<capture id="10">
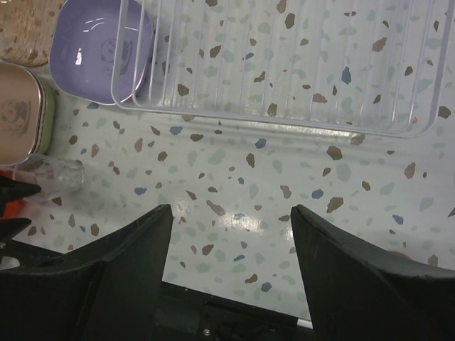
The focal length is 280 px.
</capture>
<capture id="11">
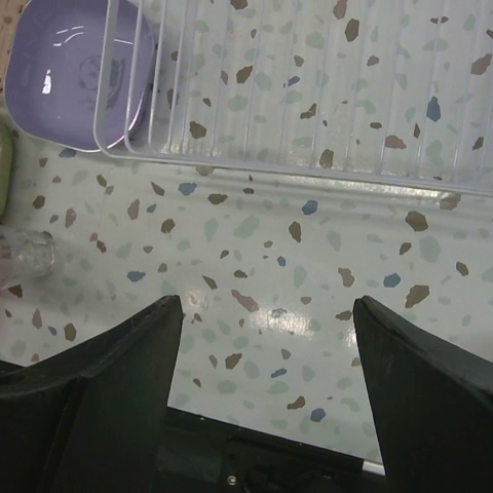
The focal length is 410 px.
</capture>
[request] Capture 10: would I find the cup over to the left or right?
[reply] Left.
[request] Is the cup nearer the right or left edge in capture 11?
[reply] Left.
